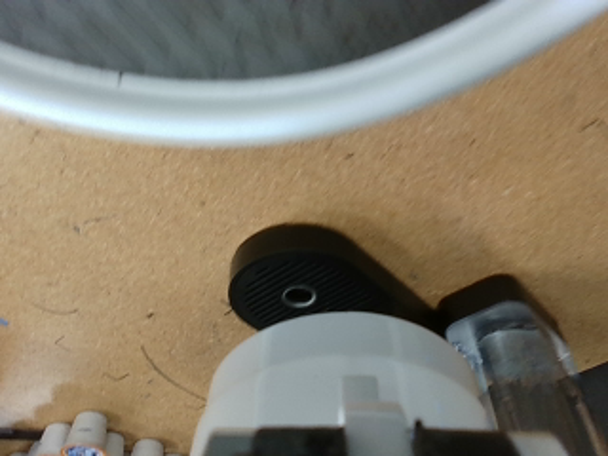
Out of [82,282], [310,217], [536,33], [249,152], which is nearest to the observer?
[536,33]

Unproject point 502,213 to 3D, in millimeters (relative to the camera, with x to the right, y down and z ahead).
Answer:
(150, -10, 463)

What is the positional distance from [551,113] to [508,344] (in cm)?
19.9

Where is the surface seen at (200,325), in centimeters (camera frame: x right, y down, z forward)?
(-10.9, 9.5, 55.9)

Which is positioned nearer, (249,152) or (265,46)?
(265,46)

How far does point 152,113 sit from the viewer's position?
17.2 centimetres

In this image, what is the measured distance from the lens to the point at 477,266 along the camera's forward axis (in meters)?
0.506

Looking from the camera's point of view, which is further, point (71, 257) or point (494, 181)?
point (71, 257)

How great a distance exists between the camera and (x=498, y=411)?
46.2 cm

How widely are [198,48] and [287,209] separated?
0.290 meters

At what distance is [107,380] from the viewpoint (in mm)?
622

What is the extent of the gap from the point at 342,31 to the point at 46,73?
0.282 feet

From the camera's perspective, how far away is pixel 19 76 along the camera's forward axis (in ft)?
0.547

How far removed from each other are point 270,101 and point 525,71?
10.14 inches

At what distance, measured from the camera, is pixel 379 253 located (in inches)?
19.38

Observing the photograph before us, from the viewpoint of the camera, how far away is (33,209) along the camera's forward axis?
1.468 ft

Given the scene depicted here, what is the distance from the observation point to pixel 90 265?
49.4 centimetres

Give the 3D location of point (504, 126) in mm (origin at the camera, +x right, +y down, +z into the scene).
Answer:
(132, -70, 403)

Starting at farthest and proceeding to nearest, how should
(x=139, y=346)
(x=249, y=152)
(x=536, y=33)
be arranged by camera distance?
(x=139, y=346)
(x=249, y=152)
(x=536, y=33)

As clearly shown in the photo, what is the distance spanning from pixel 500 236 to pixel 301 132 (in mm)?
349

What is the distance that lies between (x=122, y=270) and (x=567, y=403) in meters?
0.376

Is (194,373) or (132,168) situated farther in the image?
(194,373)

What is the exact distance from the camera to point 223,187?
1.431ft
